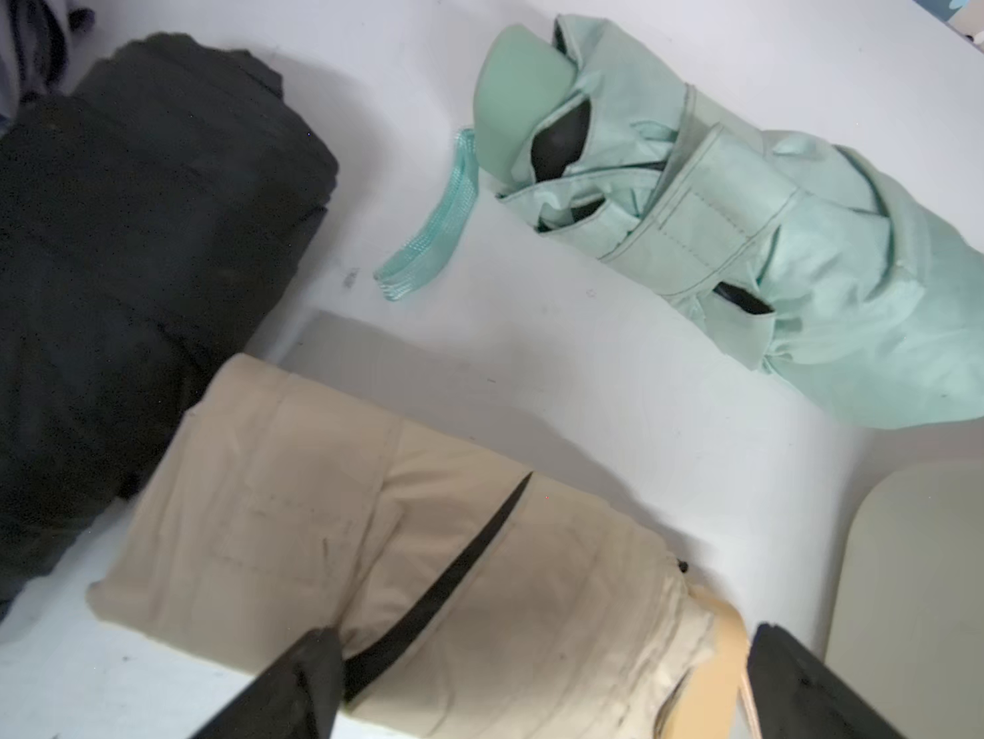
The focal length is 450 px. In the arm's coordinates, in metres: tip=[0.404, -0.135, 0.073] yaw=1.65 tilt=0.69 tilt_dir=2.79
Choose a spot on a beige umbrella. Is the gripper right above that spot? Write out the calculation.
Beige umbrella: pixel (432, 576)
Going straight down, the gripper lands at: (522, 616)
Offset right in the image ≈ -0.022 m
Offset up in the image ≈ 0.011 m
Image right, in the arm's axes = (cos(yaw), sin(yaw)) = (cos(1.65), sin(1.65)) = (-0.079, 0.997)
Image up, in the arm's axes = (-sin(yaw), cos(yaw)) = (-0.997, -0.079)
Move = offset right × image right + offset up × image up = -0.022 × (-0.079, 0.997) + 0.011 × (-0.997, -0.079) = (-0.009, -0.023) m
New position = tip + move = (0.404, -0.135) + (-0.009, -0.023) = (0.395, -0.158) m
Length of the move = √((-0.009)² + (-0.023)²) = 0.025 m
Lined up (within 0.02 m)? 0.025 ≥ 0.02, so no
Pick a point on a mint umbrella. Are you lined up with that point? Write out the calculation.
Mint umbrella: pixel (780, 256)
Going straight down, the gripper lands at: (522, 616)
Offset right in the image ≈ 0.072 m
Offset up in the image ≈ 0.091 m
Image right, in the arm's axes = (cos(yaw), sin(yaw)) = (cos(1.65), sin(1.65)) = (-0.079, 0.997)
Image up, in the arm's axes = (-sin(yaw), cos(yaw)) = (-0.997, -0.079)
Move = offset right × image right + offset up × image up = 0.072 × (-0.079, 0.997) + 0.091 × (-0.997, -0.079) = (-0.096, 0.065) m
New position = tip + move = (0.404, -0.135) + (-0.096, 0.065) = (0.308, -0.070) m
Length of the move = √((-0.096)² + 0.065²) = 0.116 m
Lined up (within 0.02 m)? 0.116 ≥ 0.02, so no
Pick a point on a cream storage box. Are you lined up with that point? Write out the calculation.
Cream storage box: pixel (953, 590)
Going straight down, the gripper lands at: (522, 616)
Offset right in the image ≈ 0.140 m
Offset up in the image ≈ -0.003 m
Image right, in the arm's axes = (cos(yaw), sin(yaw)) = (cos(1.65), sin(1.65)) = (-0.079, 0.997)
Image up, in the arm's axes = (-sin(yaw), cos(yaw)) = (-0.997, -0.079)
Move = offset right × image right + offset up × image up = 0.140 × (-0.079, 0.997) + (-0.003) × (-0.997, -0.079) = (-0.008, 0.140) m
New position = tip + move = (0.404, -0.135) + (-0.008, 0.140) = (0.396, 0.005) m
Length of the move = √((-0.008)² + 0.140²) = 0.140 m
Lined up (within 0.02 m)? 0.140 ≥ 0.02, so no
